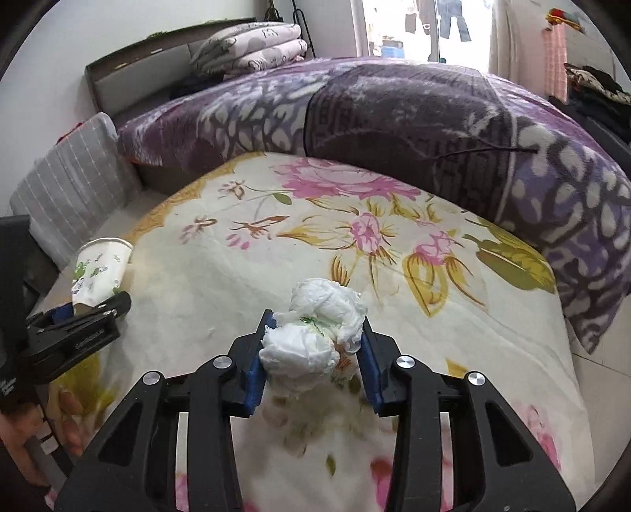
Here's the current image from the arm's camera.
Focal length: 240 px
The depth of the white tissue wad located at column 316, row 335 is 3.7 inches.
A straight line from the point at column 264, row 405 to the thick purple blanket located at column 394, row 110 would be 12.0 inches long.
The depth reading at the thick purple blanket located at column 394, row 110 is 9.2 inches.
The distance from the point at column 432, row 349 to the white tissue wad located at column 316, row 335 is 3.1 inches.
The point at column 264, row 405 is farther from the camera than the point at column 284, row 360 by 1.4 inches.
